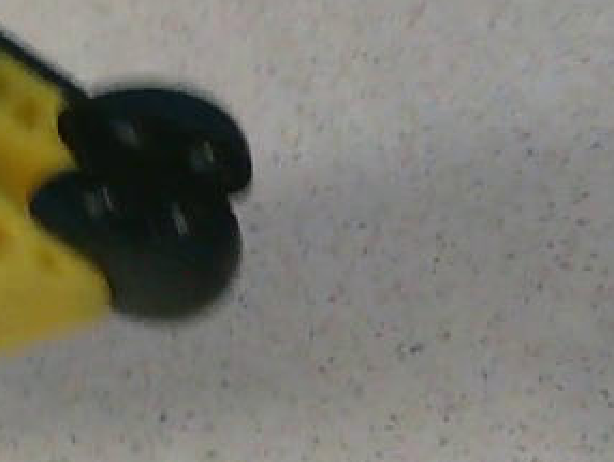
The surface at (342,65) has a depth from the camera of 44.0 cm.
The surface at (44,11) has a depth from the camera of 52.4 cm.
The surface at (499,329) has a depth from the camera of 34.0 cm.
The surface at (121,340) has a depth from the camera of 36.8 cm.
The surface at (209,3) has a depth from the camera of 49.2 cm.
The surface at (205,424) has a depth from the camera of 33.8 cm.
